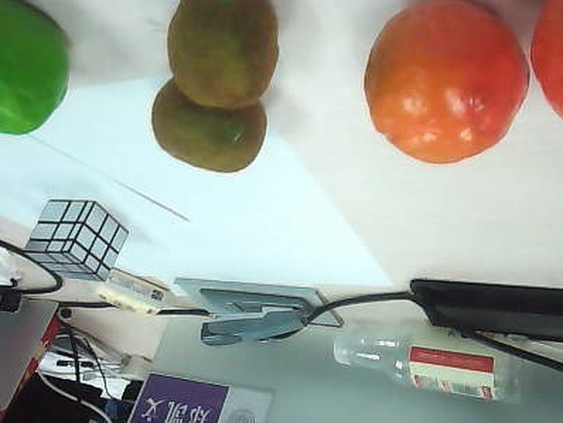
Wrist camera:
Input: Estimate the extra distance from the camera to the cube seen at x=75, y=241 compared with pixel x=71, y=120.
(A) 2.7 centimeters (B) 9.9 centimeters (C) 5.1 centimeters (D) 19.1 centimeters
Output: (B)
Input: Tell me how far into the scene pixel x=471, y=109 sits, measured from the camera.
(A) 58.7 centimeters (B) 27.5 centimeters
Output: (B)
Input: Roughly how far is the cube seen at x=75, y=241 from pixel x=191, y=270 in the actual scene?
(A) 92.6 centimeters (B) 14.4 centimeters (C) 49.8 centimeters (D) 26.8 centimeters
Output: (B)
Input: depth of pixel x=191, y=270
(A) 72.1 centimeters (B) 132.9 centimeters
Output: (A)
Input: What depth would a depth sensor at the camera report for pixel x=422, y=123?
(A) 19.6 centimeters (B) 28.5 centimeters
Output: (B)
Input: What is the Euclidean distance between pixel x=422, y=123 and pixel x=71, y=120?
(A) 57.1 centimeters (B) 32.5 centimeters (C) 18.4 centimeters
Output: (B)
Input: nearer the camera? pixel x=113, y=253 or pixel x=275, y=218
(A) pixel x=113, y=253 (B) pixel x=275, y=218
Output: (B)
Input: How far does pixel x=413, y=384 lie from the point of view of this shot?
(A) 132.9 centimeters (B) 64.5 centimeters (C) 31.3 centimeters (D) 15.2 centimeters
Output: (B)
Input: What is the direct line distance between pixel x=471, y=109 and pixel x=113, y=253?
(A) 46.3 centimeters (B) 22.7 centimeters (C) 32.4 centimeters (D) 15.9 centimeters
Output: (A)
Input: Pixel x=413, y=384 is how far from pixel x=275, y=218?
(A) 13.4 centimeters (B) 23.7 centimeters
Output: (B)
